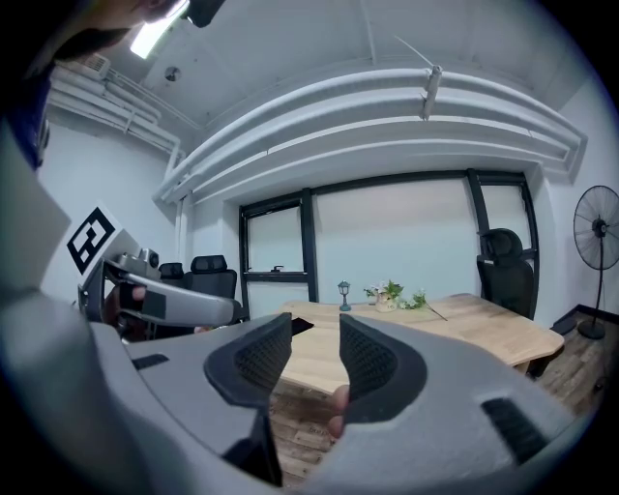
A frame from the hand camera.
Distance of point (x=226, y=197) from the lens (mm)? The camera sees point (x=226, y=197) at a depth of 1490 mm.
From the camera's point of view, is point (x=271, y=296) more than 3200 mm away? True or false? false
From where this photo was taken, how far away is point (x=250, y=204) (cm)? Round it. The estimated depth of point (x=250, y=204) from the camera is 171 cm.
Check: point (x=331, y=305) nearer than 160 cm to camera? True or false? true
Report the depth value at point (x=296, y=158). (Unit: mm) In camera coordinates, point (x=296, y=158) has a depth of 1200 mm.
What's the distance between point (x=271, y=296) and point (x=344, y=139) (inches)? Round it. The actual distance between point (x=271, y=296) and point (x=344, y=139) is close to 67 in.
